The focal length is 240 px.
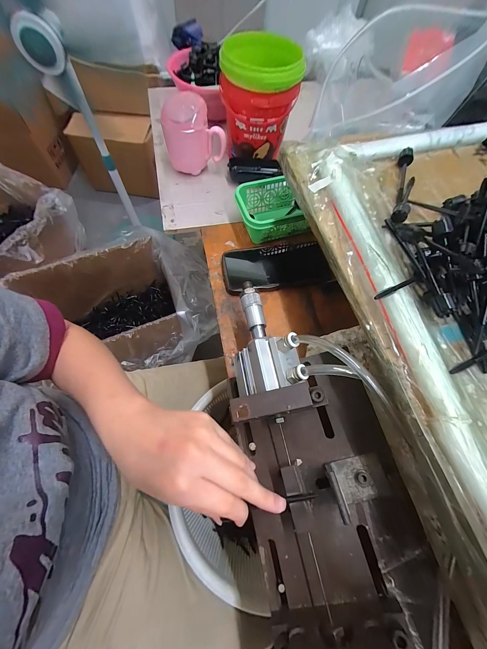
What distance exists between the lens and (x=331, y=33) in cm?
61.7

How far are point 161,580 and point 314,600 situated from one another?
0.244m

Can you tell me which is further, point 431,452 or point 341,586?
point 341,586

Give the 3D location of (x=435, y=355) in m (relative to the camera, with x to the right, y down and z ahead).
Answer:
(0.140, 0.023, 0.177)

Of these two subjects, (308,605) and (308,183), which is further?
(308,183)

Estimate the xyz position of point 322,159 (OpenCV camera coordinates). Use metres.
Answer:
(0.091, -0.189, 0.280)

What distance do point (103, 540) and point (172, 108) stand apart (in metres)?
0.653

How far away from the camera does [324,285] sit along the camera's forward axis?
370mm

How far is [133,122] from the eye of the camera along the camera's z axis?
1.220m

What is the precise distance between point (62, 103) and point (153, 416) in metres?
2.105

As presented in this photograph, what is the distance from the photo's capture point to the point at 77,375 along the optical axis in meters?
0.256

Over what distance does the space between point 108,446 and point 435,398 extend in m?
0.249

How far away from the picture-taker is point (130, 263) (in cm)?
77.0

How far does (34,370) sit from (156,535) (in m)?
0.311

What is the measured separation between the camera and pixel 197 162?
470mm

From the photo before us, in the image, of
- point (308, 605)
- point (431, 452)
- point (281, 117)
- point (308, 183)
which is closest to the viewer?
point (431, 452)

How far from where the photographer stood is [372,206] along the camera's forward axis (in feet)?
0.850

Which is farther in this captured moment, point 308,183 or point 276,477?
point 308,183

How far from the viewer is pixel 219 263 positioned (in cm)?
39.5

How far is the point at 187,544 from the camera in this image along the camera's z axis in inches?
15.09

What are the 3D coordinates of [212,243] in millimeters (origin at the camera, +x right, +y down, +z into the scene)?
(-54, -136, 410)

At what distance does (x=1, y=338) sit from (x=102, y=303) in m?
0.753

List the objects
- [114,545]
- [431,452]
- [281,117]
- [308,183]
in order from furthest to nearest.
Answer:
[281,117]
[114,545]
[308,183]
[431,452]
